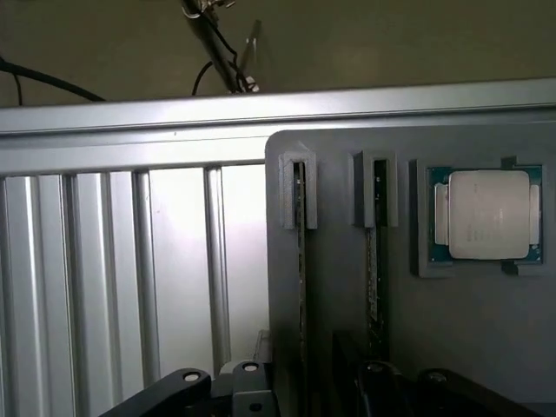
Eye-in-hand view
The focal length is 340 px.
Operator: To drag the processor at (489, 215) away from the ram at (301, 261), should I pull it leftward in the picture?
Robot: no
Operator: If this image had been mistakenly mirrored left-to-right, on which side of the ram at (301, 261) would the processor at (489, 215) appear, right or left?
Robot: left
